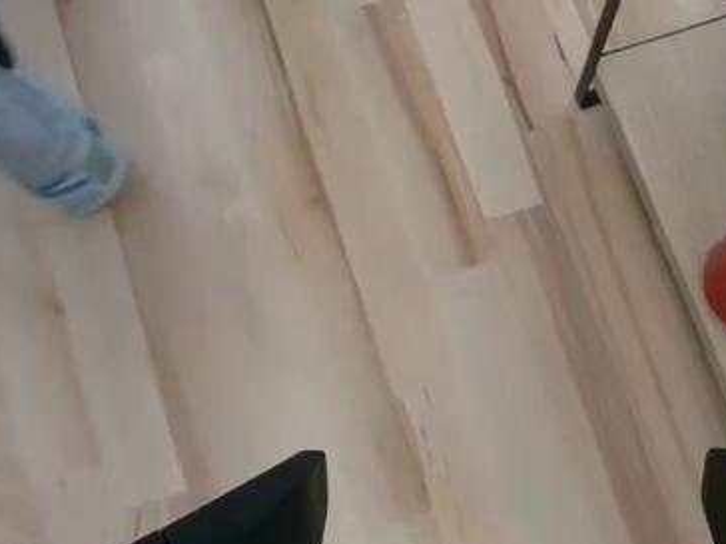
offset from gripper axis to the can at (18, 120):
237 mm to the left / 56 mm up
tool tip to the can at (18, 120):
352 mm
